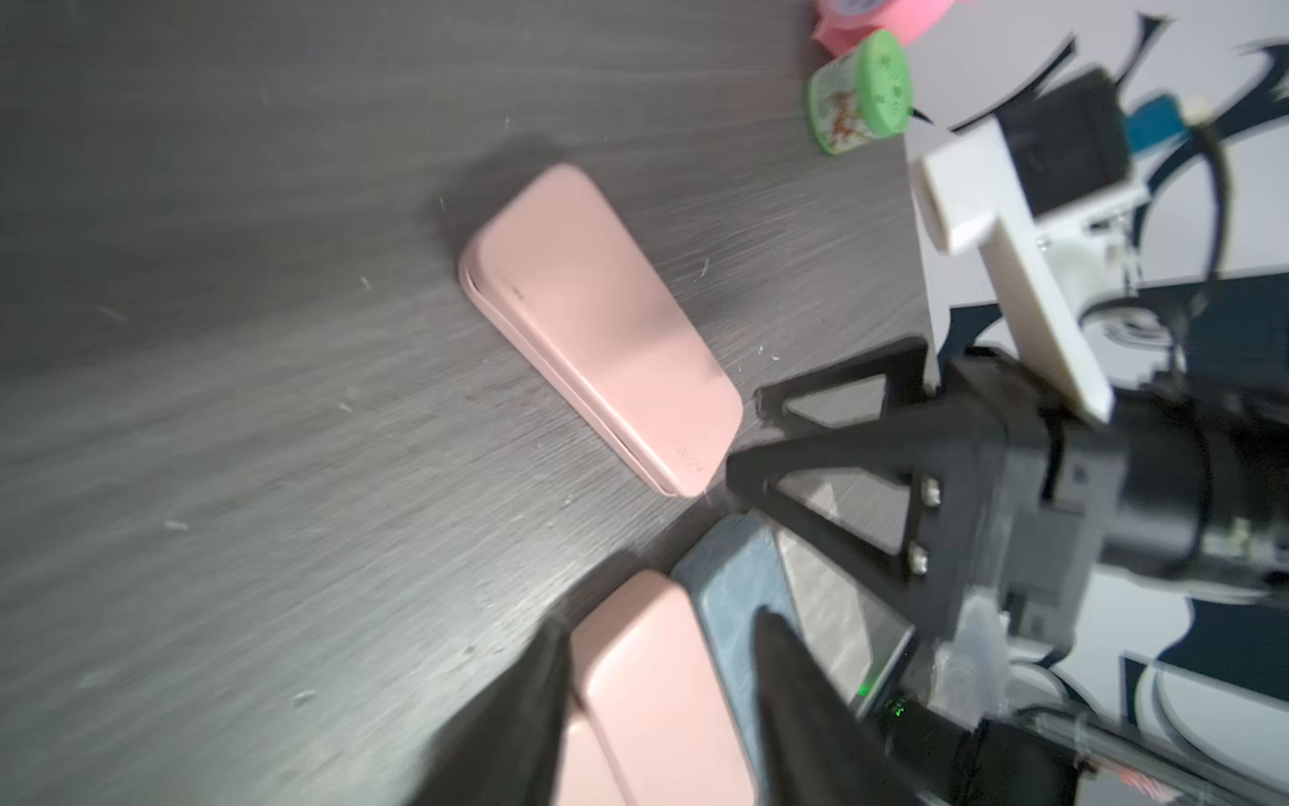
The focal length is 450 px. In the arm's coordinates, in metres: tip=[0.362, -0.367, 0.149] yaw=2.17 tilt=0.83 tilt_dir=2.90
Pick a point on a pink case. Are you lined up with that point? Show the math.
Pink case: at (646, 684)
Where the gripper would land, going straight down: (468, 524)
Offset right in the image ~ 0.075 m
Offset up in the image ~ -0.077 m
Image right, in the arm's axes = (cos(yaw), sin(yaw)) = (cos(2.17), sin(2.17)) = (-0.564, 0.826)
Image up, in the arm's axes = (-sin(yaw), cos(yaw)) = (-0.826, -0.564)
Move = offset right * image right + offset up * image up = 0.075 * (-0.564, 0.826) + (-0.077) * (-0.826, -0.564) = (0.021, 0.105) m
Target = tip + move = (0.362, -0.367) + (0.021, 0.105) = (0.383, -0.262) m
Distance to move = sqrt(0.021**2 + 0.105**2) = 0.107 m
Lined up (within 0.02 m)? 0.107 >= 0.02, so no
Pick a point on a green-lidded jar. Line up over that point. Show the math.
Green-lidded jar: at (861, 88)
Where the gripper would land, going straight down: (468, 524)
Offset right in the image ~ 0.256 m
Offset up in the image ~ 0.263 m
Image right, in the arm's axes = (cos(yaw), sin(yaw)) = (cos(2.17), sin(2.17)) = (-0.564, 0.826)
Image up, in the arm's axes = (-sin(yaw), cos(yaw)) = (-0.826, -0.564)
Move = offset right * image right + offset up * image up = 0.256 * (-0.564, 0.826) + 0.263 * (-0.826, -0.564) = (-0.362, 0.063) m
Target = tip + move = (0.362, -0.367) + (-0.362, 0.063) = (0.000, -0.304) m
Distance to move = sqrt((-0.362)**2 + 0.063**2) = 0.367 m
Lined up already (within 0.02 m)? 0.367 >= 0.02, so no
